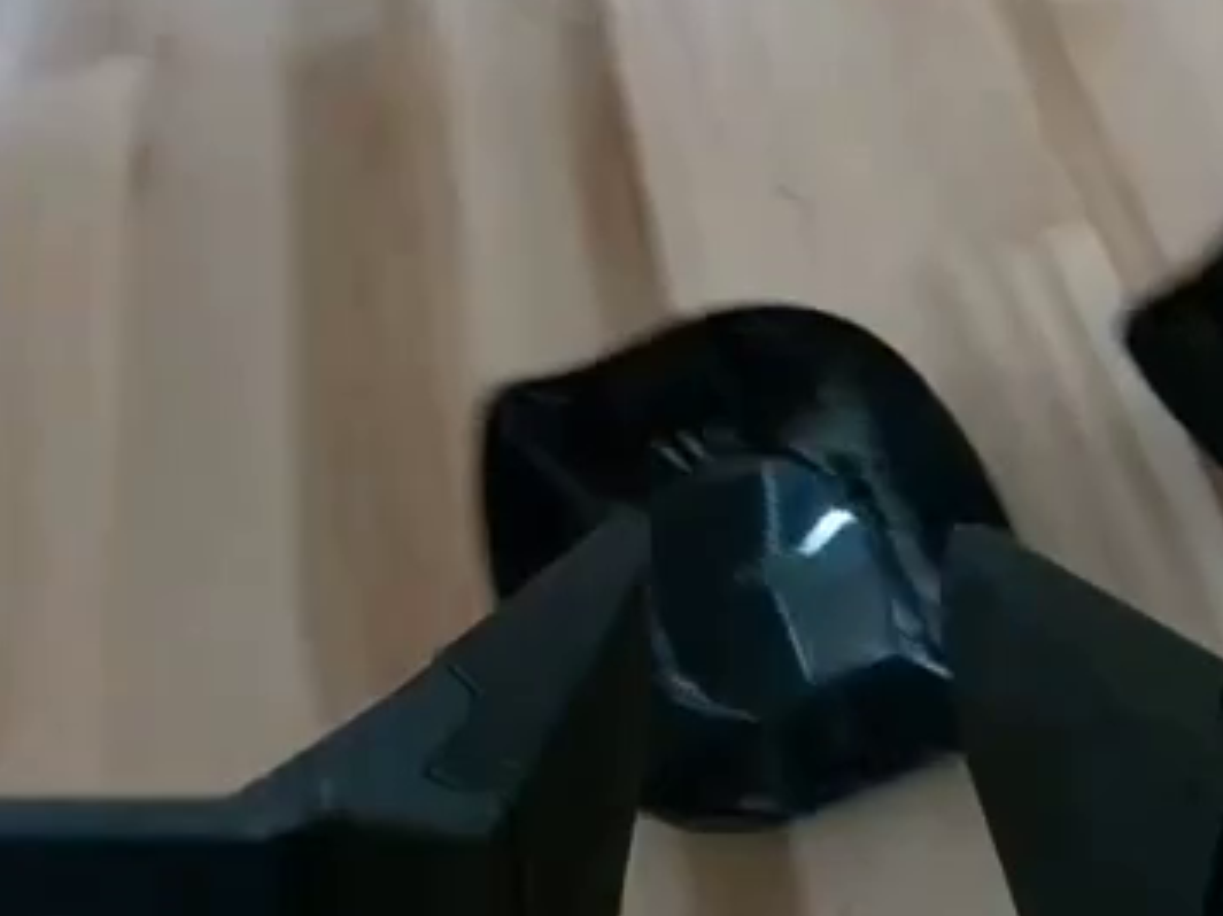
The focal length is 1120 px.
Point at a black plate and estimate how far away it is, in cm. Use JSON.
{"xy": [756, 428], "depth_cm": 20.2}
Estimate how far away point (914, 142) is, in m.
0.247
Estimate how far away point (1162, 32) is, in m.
0.247
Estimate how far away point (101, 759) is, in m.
0.221
